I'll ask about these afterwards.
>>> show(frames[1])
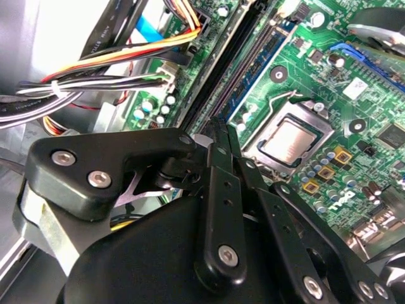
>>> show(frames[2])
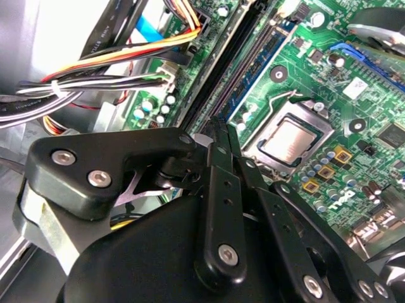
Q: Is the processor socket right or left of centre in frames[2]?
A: right
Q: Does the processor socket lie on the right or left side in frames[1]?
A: right
